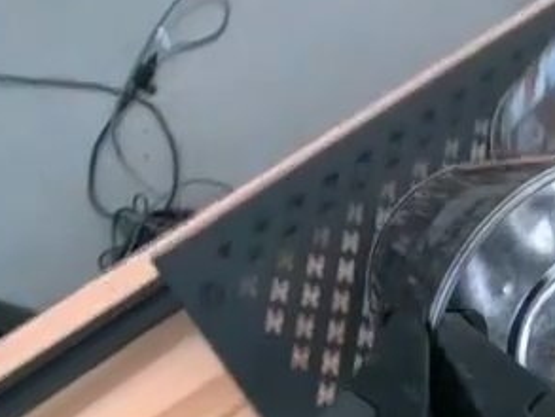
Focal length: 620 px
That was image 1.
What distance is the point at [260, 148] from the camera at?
4.1 feet
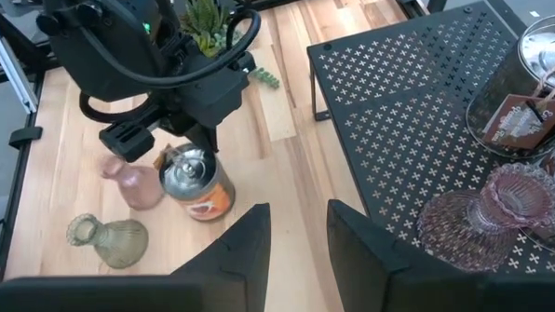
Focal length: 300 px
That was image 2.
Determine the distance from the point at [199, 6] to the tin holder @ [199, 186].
1.0 feet
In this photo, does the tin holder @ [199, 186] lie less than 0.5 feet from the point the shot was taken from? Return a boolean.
false
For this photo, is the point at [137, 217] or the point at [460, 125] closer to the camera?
the point at [460, 125]
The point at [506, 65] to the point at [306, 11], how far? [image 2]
1.5 feet
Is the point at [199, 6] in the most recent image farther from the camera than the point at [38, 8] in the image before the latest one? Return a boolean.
false
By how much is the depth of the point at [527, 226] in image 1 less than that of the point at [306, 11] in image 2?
1.6 feet
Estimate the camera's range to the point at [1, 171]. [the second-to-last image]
4.1 feet
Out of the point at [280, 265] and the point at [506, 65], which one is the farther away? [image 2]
the point at [280, 265]
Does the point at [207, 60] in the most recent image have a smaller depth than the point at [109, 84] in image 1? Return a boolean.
true
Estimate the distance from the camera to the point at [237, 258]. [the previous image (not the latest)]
0.7 feet
